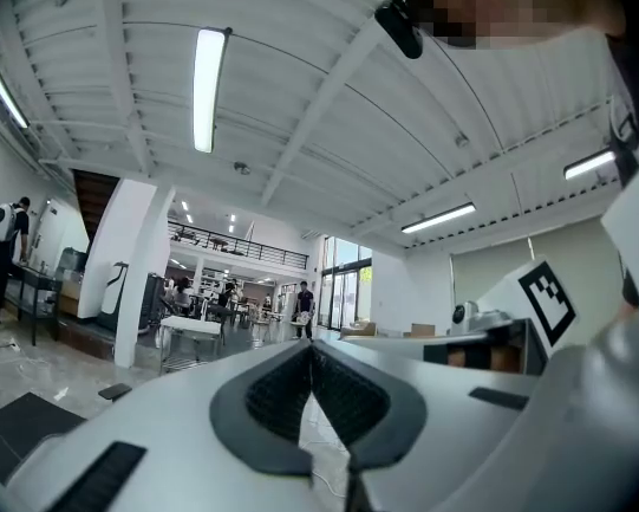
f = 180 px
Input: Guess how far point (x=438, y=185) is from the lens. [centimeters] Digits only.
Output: 210.9
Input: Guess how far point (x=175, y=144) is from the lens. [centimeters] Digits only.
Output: 160.9
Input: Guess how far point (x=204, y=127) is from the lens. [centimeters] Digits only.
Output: 115.7
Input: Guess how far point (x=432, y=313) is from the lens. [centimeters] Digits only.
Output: 367.4
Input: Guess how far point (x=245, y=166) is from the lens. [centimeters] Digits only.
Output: 163.3
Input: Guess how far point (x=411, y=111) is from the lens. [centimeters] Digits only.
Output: 123.7
